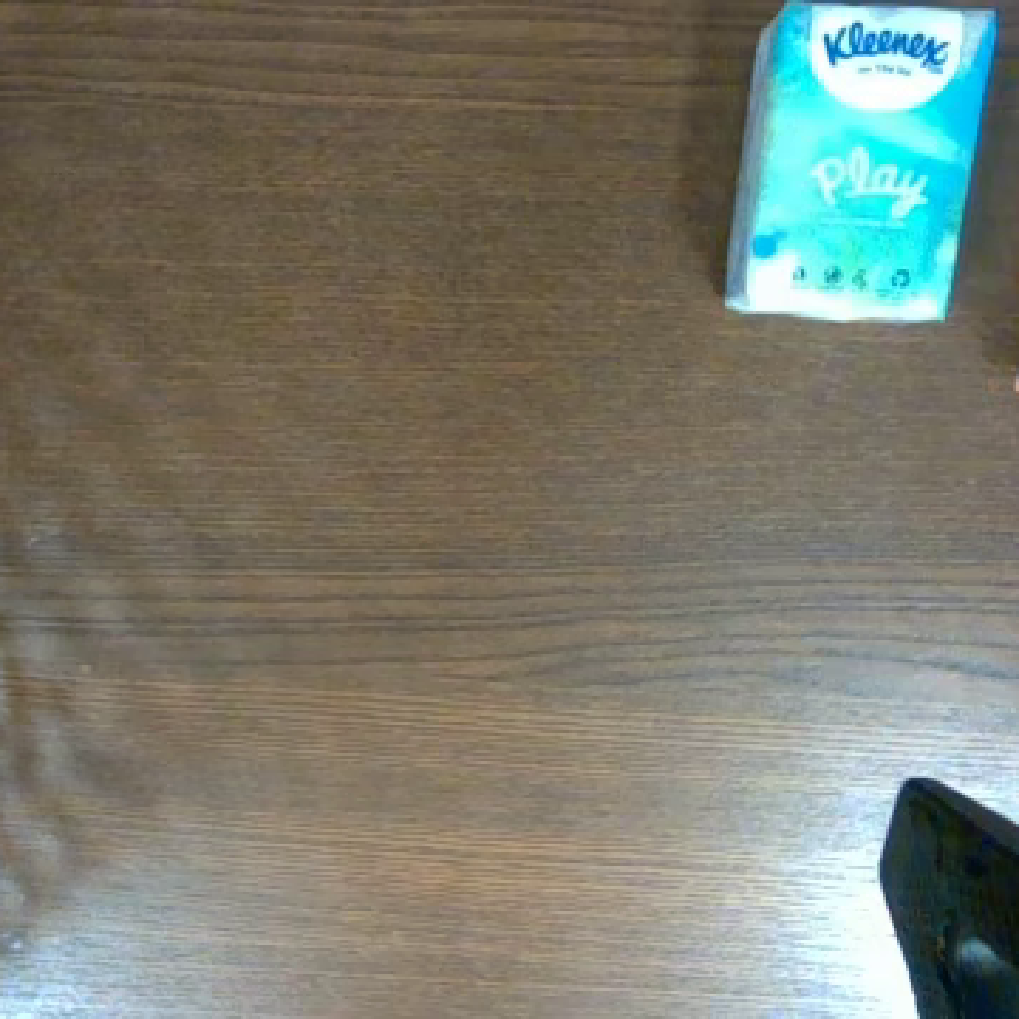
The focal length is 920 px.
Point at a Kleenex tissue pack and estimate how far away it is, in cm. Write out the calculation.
Position in the image: (870, 72)
Edges: (746, 145), (968, 176)
Size in the image = √((968 − 746)² + (176 − 145)²) = 224 px
Real size ≈ 5.5 cm
Depth = focal length × real size ÷ size in the image = 920 × 5.5 ÷ 224 = 22.6 cm
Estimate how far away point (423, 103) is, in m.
0.263
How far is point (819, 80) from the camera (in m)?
0.228
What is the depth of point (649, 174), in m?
0.261
